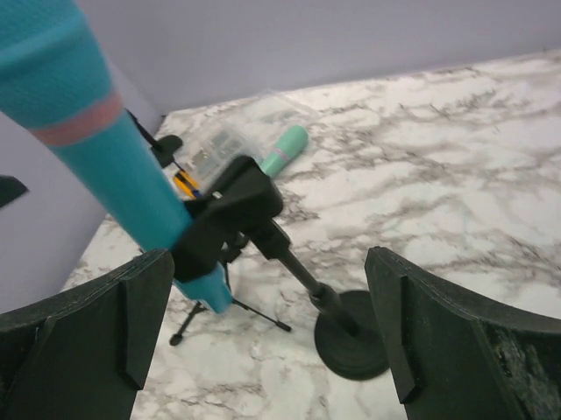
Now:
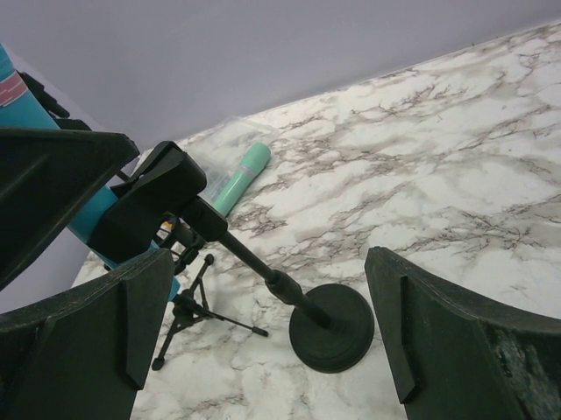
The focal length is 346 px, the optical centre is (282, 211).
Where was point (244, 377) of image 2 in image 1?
[263, 368]
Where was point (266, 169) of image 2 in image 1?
[301, 154]
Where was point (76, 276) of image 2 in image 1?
[94, 234]
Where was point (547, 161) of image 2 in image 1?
out of view
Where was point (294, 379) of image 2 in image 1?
[314, 379]
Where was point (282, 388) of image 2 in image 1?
[301, 386]
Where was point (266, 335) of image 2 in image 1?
[289, 330]
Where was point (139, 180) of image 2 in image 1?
[216, 200]
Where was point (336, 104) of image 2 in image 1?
[383, 94]
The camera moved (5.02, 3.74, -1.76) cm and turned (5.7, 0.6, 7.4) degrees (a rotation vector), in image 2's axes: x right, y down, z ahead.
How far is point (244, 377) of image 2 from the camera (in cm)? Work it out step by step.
Match in image 1: (263, 368)
Lens distortion: small
Corrected for the turn = (263, 368) rotated by (-5.7, -0.6, -7.4) degrees = (282, 413)
Shift in x = 282 - 244 = 38 px
Pixels from centre = 282 - 282 = 0 px
Depth = (focal length * move right - pixels from centre * move ahead) / shift = (346 * 5.02 - 0 * (-1.76)) / 38 = (1736.92 - 0) / 38 = 1736.92 / 38 = 45.7 cm
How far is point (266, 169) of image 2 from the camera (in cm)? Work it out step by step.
Match in image 1: (301, 154)
Lens distortion: small
Corrected for the turn = (301, 154) rotated by (-5.7, -0.6, -7.4) degrees = (292, 187)
Shift in x = 292 - 266 = 26 px
Pixels from centre = 292 - 282 = 10 px
Depth = (focal length * move right - pixels from centre * move ahead) / shift = (346 * 5.02 - 10 * (-1.76)) / 26 = (1736.92 - (-17.6)) / 26 = 1754.52 / 26 = 67.5 cm
